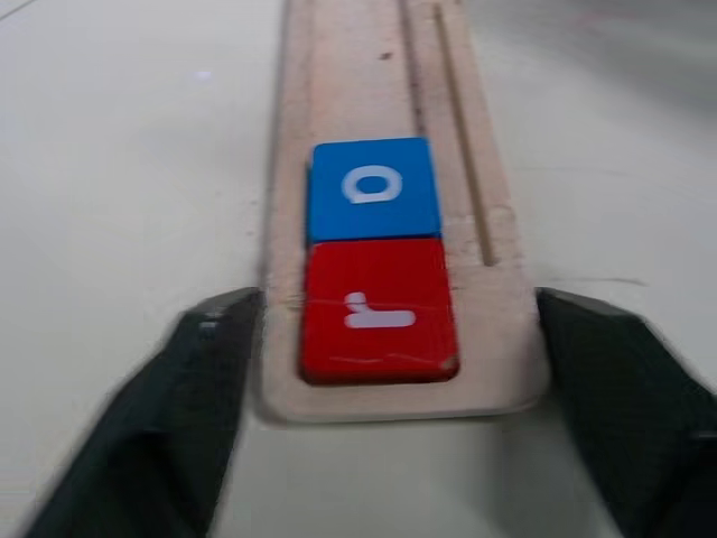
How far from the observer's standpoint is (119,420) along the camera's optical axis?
6.1 cm

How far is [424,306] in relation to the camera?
3.53 inches

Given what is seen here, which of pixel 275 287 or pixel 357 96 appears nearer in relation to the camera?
pixel 275 287

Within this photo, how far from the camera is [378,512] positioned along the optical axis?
0.081 metres

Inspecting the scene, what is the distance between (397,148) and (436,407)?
6.4 cm

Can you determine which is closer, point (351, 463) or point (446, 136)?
point (351, 463)

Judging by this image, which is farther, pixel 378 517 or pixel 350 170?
pixel 350 170

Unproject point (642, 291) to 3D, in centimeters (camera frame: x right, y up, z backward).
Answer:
(6.4, -0.5, -9.9)

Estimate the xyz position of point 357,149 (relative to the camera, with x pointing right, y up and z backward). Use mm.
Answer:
(0, 31, -114)

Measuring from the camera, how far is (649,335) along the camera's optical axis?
0.233 feet

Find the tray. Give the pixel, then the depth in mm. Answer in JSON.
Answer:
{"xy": [370, 67], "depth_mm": 141}

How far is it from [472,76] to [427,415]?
0.102 m

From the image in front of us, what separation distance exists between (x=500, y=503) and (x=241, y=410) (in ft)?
0.171

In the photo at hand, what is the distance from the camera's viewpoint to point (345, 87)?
136mm

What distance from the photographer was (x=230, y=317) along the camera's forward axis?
8.4 cm

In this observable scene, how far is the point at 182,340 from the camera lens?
0.234 ft

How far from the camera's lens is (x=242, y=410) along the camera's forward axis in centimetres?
8.9

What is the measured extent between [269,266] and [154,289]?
2.9 cm
